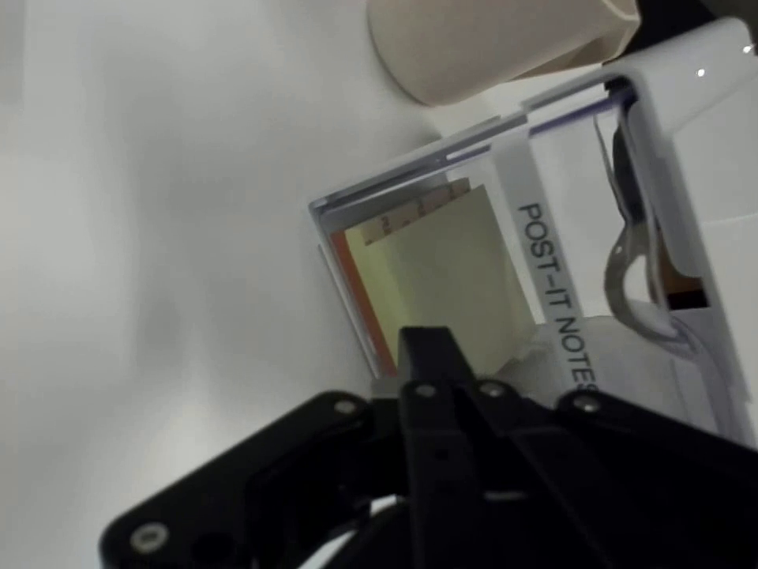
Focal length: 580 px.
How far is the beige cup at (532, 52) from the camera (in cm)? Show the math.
Real size ≈ 11.4 cm
Edges: (378, 52), (621, 52)
Size in the image = 621 - 378 = 243 px
Depth = focal length · real size / size in the image = 580 · 11.4 / 243 = 27.2 cm
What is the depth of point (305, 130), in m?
0.252
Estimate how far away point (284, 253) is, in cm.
23.6
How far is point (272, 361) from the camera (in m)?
0.226
